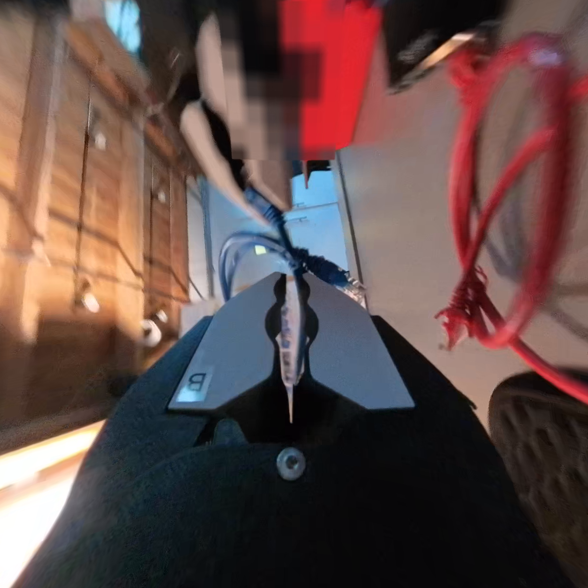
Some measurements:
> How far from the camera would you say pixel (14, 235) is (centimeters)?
About 219.3cm
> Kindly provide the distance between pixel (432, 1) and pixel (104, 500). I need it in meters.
About 0.249m
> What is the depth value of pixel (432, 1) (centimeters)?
About 13.8cm
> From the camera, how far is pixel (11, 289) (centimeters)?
About 207.0cm
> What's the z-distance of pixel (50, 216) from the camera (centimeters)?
About 261.1cm
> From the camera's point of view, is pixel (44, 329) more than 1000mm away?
Yes
